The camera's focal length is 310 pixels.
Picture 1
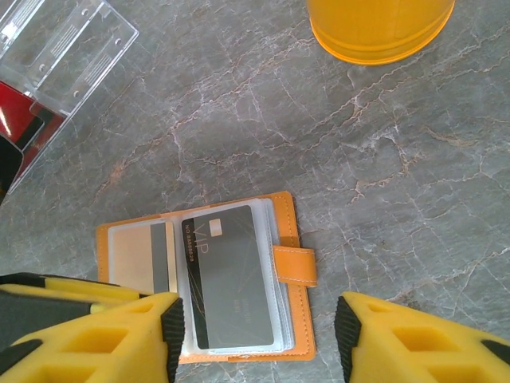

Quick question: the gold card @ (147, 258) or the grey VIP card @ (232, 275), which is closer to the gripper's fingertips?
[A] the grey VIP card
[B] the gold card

A

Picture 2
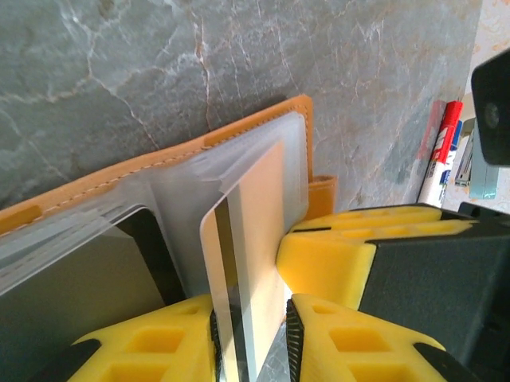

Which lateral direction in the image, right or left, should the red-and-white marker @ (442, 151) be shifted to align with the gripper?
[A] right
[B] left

B

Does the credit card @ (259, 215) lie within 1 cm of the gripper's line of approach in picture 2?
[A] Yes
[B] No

B

